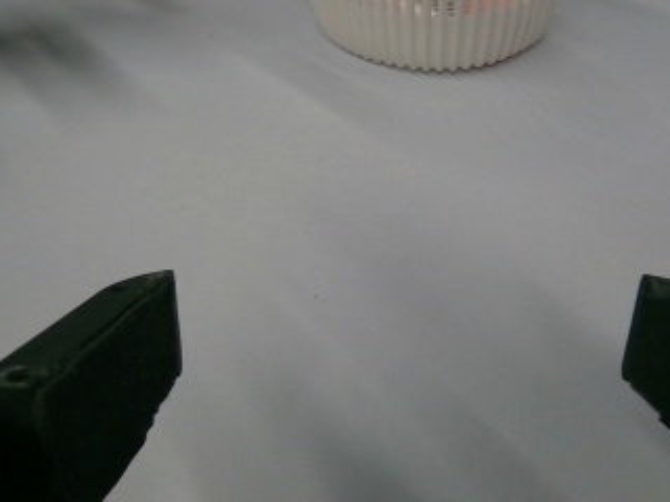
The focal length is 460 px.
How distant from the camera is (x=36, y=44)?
0.33 metres

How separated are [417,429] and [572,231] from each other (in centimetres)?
9.5

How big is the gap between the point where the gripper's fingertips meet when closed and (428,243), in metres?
0.06

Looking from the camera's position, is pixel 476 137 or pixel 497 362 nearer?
pixel 497 362

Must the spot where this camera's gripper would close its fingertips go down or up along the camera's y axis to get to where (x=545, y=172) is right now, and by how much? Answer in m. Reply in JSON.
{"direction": "up", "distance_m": 0.039}

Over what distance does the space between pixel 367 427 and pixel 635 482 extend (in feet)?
0.23

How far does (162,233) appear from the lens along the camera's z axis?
7.60 inches

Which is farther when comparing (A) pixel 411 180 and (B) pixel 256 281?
(A) pixel 411 180

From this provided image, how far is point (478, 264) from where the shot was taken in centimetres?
16.2

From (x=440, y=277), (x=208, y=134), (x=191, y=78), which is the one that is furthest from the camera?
(x=191, y=78)

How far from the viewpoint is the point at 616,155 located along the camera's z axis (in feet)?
0.61

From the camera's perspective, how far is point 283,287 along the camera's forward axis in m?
0.17

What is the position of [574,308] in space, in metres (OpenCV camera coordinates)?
(0.079, 0.019, 0.146)

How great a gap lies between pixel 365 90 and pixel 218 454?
0.615 ft

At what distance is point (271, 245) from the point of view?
0.18 metres

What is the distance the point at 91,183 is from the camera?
0.22 m

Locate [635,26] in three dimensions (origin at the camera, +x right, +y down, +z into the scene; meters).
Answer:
(0.172, -0.129, 0.251)

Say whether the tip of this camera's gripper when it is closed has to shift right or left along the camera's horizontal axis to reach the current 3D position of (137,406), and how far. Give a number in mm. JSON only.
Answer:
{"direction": "left", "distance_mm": 45}

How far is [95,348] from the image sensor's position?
0.206ft

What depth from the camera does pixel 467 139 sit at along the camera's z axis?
8.13 inches

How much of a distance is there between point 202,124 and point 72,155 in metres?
0.07

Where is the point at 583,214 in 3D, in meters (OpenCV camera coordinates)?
(0.095, -0.014, 0.170)

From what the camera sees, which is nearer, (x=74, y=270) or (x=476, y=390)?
(x=476, y=390)

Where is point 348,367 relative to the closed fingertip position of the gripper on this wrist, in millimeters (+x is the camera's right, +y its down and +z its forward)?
(-9, 30, 33)

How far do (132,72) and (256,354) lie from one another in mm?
221

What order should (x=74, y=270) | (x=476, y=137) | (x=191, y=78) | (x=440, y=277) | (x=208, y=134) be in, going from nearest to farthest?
1. (x=440, y=277)
2. (x=74, y=270)
3. (x=476, y=137)
4. (x=208, y=134)
5. (x=191, y=78)
